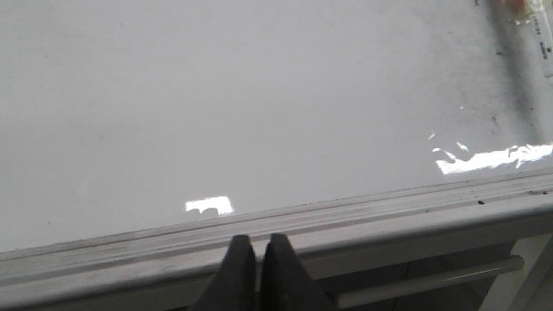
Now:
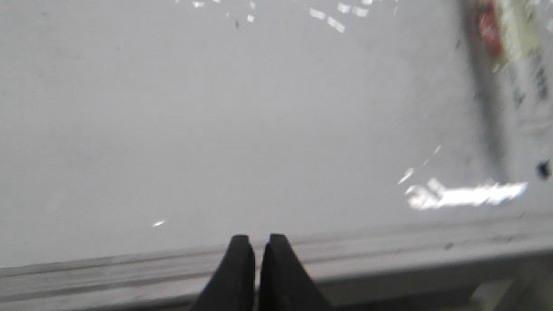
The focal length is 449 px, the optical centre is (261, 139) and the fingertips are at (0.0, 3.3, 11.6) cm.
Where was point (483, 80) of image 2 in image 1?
[506, 34]
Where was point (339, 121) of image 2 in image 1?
[355, 87]
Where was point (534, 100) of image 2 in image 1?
out of view
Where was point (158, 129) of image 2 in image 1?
[170, 105]
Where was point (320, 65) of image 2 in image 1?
[332, 33]
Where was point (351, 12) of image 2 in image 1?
out of view
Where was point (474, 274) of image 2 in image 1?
[509, 232]
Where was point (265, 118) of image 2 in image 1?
[278, 89]
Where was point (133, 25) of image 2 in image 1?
[138, 3]
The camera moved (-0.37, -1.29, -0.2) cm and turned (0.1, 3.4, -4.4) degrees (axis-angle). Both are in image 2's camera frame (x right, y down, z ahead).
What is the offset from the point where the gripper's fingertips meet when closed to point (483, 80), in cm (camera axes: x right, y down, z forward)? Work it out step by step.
Same point in image 1: (506, 34)
Lens distortion: small
With the camera's turn undone = (506, 34) rotated by (-0.1, -3.4, 4.4) degrees = (479, 55)
Disparity in y = 55 - 80 = -25 px
Pixels from centre = 55 - 139 = -84 px
Depth = (focal length × move down - pixels from centre × move ahead) / disparity = (449 × (-1.29) - (-84) × (-0.2)) / (-25) = (-579.21 - 16.8) / (-25) = -596.01 / (-25) = 23.8 cm
Right of the camera = (x - centre x) × depth / focal length = (483 - 261) × 23.8 / 449 = 11.8 cm
Down from the camera = (y - centre y) × depth / focal length = (80 - 139) × 23.8 / 449 = -3.1 cm
Offset = (right, down, depth) - fingertips = (11.8, -3.1, 23.8) - (0.0, 3.3, 11.6) = (11.8, -6.4, 12.2) cm
Between the fingers? no
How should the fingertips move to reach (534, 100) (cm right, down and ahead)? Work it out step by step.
Same point in image 1: out of view, so can't triangulate
Depth ≈ 24.4 cm
Right of the camera ≈ 14.6 cm
Down from the camera ≈ -2.1 cm
Offset = (right, down, depth) - fingertips = (14.6, -2.1, 24.4) - (0.0, 3.3, 11.6) = (14.6, -5.4, 12.8) cm
Between the fingers? no
